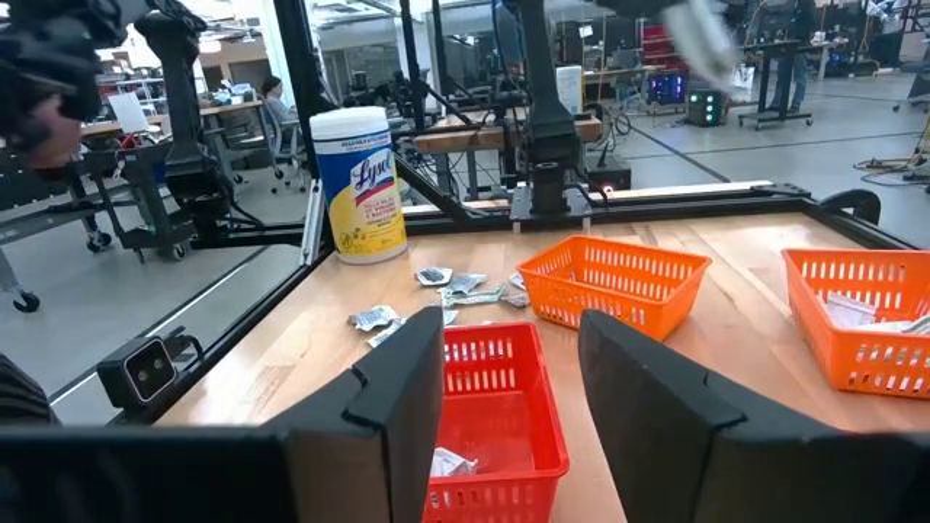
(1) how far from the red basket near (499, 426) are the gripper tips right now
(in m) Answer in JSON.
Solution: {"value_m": 0.281}
